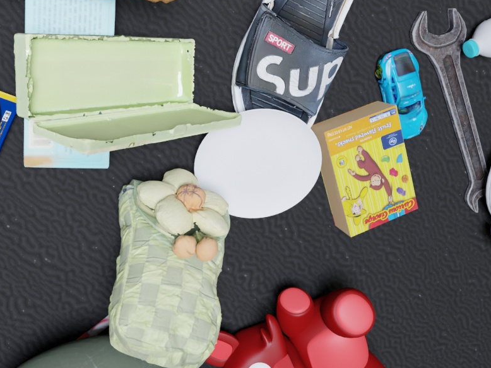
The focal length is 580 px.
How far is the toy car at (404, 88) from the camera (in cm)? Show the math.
Edges: (391, 51), (417, 135)
Physical span ≈ 10.0 cm
Apparent span = sqrt((417 - 391)^2 + (135 - 51)^2) = 88 px
Distance from the camera = focal length * physical span / apparent span = 580 * 10.0 / 88 = 65.9 cm
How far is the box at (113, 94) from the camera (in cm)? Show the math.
Edges: (17, 111), (240, 115)
Physical span ≈ 19.0 cm
Apparent span = sqrt((240 - 17)^2 + (115 - 111)^2) = 223 px
Distance from the camera = focal length * physical span / apparent span = 580 * 19.0 / 223 = 49.4 cm
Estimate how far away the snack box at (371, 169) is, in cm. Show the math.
Edges: (351, 110), (377, 226)
Physical span ≈ 13.4 cm
Apparent span = sqrt((377 - 351)^2 + (226 - 110)^2) = 119 px
Distance from the camera = focal length * physical span / apparent span = 580 * 13.4 / 119 = 65.3 cm
